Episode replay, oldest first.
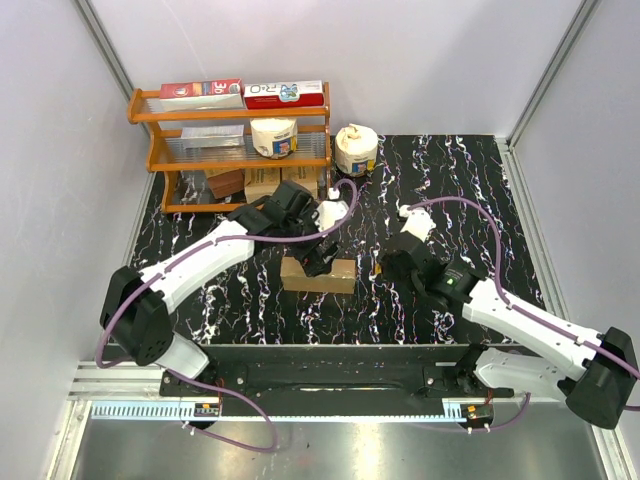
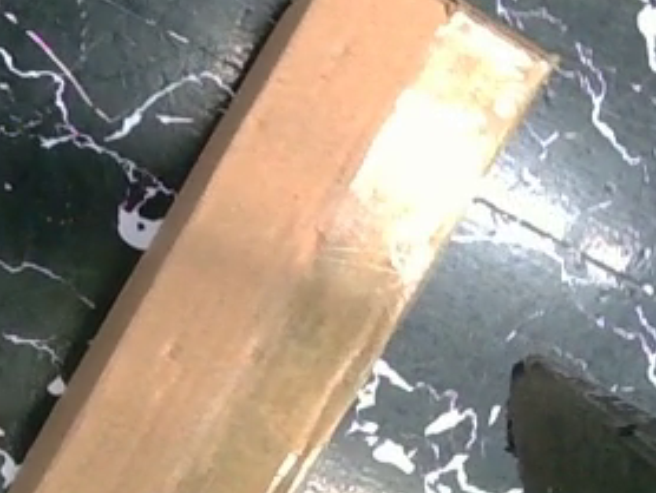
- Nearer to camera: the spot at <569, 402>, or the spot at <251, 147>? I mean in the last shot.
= spot at <569, 402>
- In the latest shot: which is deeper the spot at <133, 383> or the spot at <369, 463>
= spot at <369, 463>
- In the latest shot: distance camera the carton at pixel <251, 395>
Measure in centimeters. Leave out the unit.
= 19.8
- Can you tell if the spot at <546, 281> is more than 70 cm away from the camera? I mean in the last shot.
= No.
